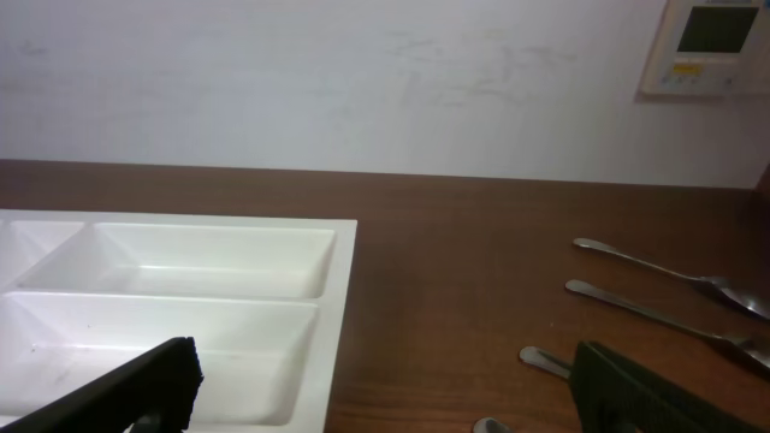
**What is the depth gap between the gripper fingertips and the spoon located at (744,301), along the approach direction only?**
approximately 0.234 m

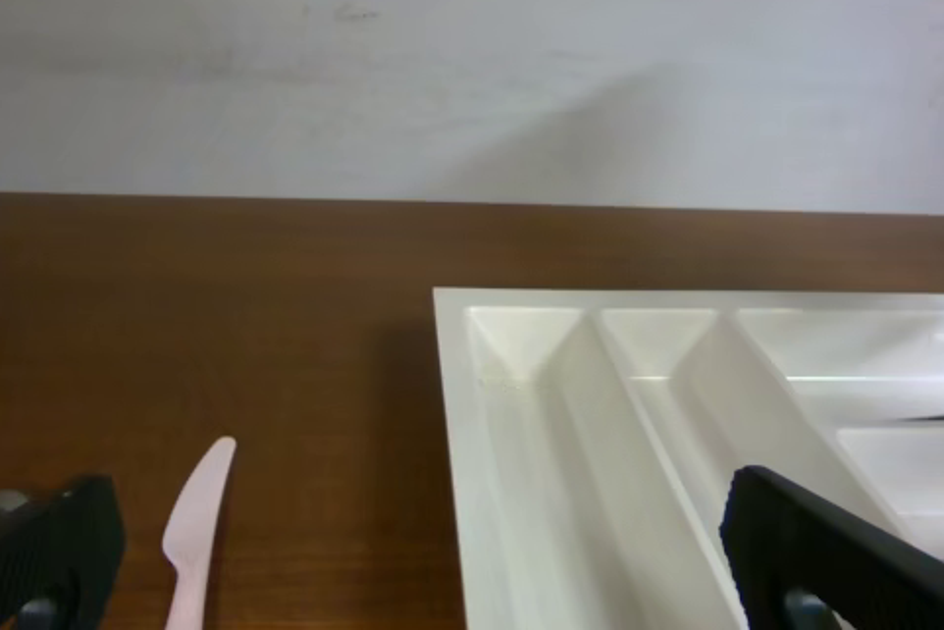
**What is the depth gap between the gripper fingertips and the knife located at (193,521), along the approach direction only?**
approximately 0.136 m

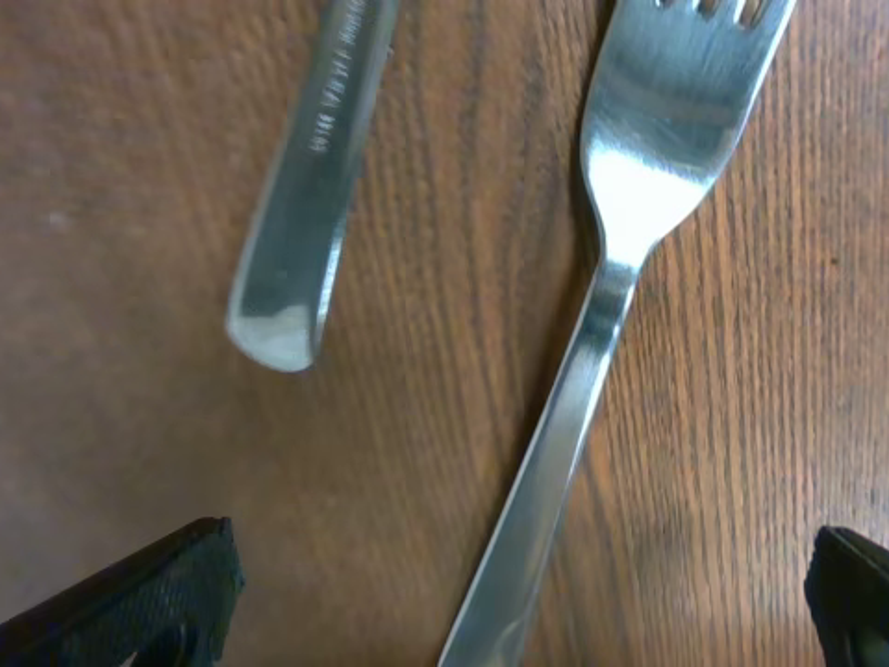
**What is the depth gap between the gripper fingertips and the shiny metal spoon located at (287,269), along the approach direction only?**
approximately 0.036 m

